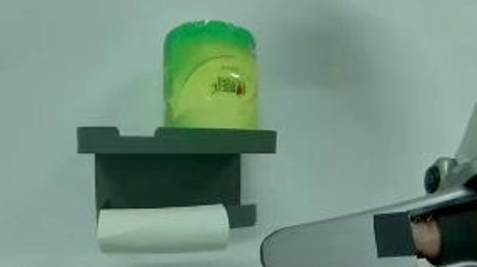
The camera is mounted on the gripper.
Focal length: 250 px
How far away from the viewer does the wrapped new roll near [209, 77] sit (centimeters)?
19.9 centimeters
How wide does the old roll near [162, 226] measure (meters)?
0.034 meters
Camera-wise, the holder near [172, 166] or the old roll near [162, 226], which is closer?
the old roll
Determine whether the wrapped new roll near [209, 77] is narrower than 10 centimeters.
yes
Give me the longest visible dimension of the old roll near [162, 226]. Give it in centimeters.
10.2 centimeters
